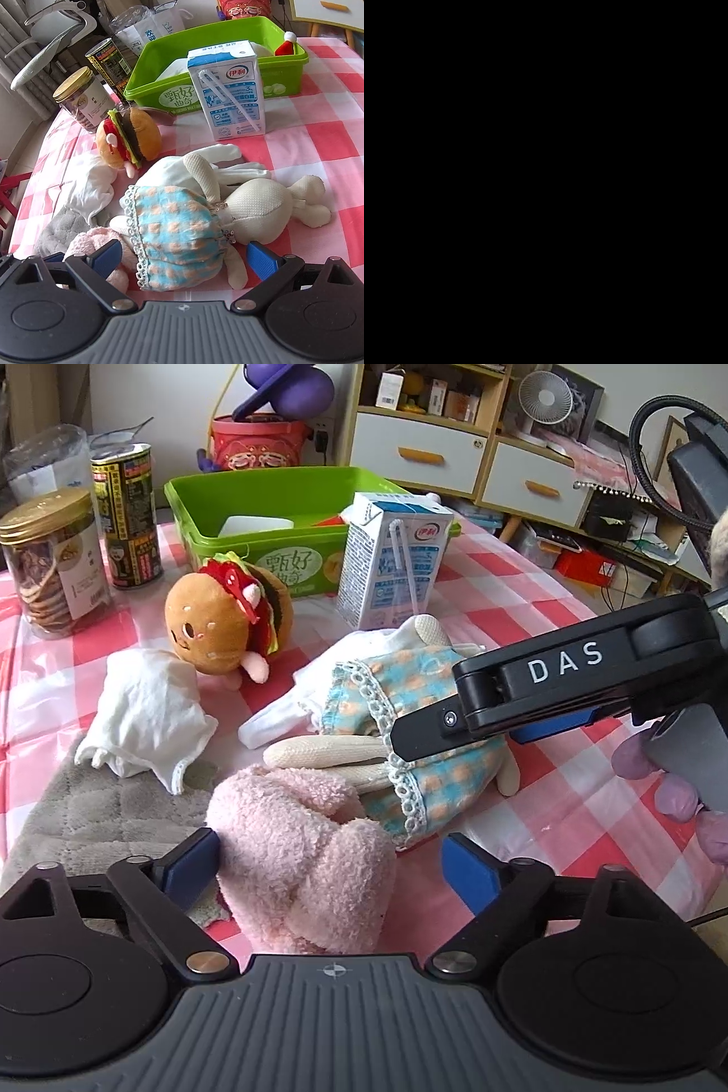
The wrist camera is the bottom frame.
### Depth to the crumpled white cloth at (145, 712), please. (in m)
0.192m

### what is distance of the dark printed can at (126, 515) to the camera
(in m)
0.274m

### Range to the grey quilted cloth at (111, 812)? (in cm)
17.5cm

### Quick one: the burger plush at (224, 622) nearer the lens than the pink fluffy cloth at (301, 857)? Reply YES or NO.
NO

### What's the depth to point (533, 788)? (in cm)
24.7cm

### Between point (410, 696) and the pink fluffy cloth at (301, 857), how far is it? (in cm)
10.0cm

